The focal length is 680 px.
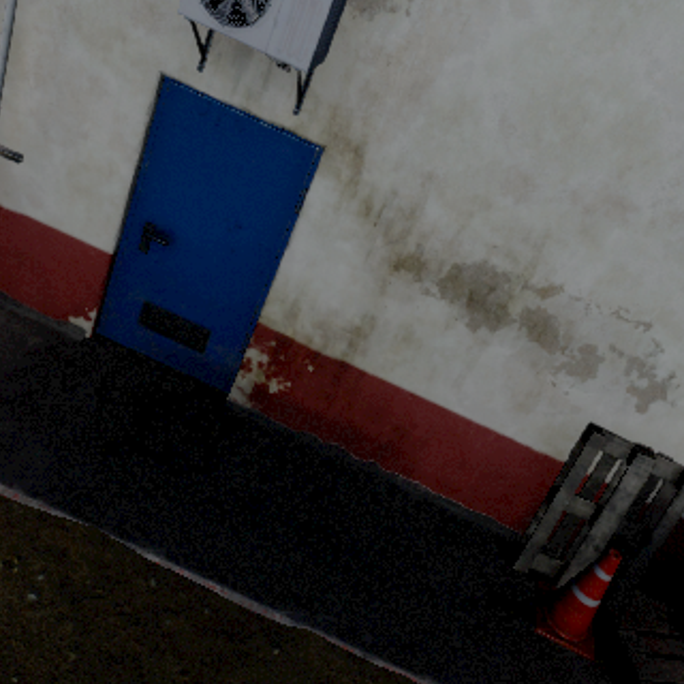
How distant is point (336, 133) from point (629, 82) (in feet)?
5.71

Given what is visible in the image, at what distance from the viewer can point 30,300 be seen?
17.6 feet

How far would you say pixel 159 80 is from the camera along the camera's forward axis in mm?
4214

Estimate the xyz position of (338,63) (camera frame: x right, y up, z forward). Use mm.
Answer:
(-14, 1670, 3859)

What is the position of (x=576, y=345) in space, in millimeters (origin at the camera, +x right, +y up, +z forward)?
(1554, 4, 4474)

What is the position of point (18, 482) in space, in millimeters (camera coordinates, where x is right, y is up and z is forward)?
(-1866, -762, 4341)

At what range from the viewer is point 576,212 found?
400 centimetres

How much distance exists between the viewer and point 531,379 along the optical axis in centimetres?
469

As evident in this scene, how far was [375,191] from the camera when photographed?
13.9 ft

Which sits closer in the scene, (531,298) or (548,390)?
(531,298)

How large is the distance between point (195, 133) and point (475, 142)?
183cm

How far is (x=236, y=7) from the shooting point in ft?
11.2

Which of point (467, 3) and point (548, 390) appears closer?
point (467, 3)

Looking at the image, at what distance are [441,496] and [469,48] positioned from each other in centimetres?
332

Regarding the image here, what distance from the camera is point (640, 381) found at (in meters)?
4.50

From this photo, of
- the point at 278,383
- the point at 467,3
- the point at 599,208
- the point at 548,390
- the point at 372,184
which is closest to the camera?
the point at 467,3

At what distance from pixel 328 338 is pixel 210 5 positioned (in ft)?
7.68

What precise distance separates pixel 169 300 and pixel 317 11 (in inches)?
99.6

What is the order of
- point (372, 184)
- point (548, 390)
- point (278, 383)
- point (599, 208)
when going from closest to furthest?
point (599, 208) < point (372, 184) < point (548, 390) < point (278, 383)

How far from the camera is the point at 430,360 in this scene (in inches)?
189

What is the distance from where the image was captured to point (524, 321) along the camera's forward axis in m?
4.47

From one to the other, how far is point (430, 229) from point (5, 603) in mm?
3034

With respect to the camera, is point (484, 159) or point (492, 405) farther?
point (492, 405)
